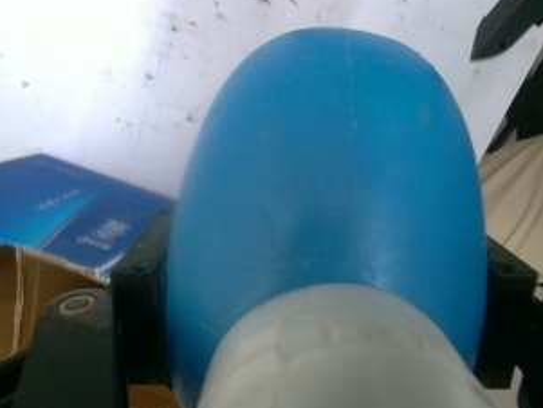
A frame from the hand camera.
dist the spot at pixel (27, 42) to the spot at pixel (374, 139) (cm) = 38
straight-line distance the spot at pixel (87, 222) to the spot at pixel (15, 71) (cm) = 18
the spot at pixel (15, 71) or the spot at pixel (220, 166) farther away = spot at pixel (15, 71)
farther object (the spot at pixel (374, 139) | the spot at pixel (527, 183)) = spot at pixel (527, 183)
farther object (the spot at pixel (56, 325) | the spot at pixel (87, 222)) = spot at pixel (87, 222)
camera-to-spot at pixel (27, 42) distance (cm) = 34
